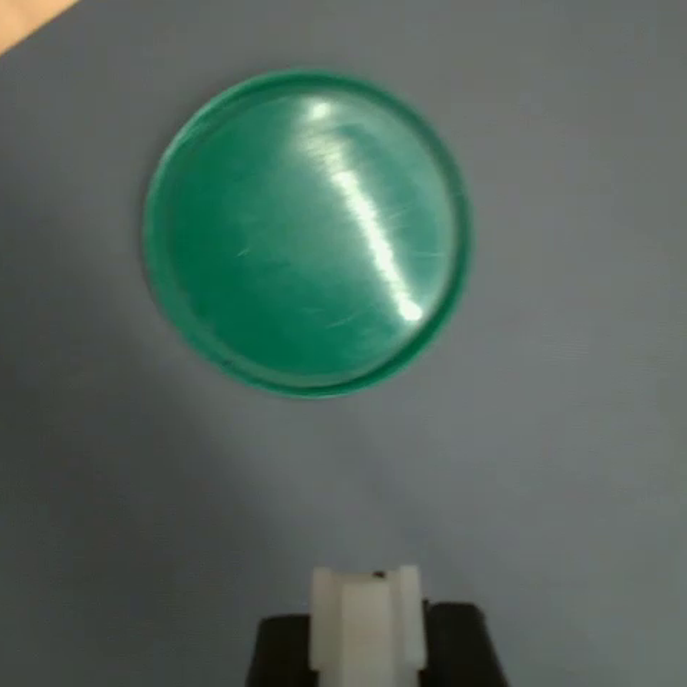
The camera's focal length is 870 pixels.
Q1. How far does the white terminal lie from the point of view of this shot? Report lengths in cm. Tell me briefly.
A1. Its depth is about 10.6 cm.

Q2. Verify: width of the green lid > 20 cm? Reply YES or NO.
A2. NO

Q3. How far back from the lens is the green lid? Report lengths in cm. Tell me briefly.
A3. Around 24.1 cm.

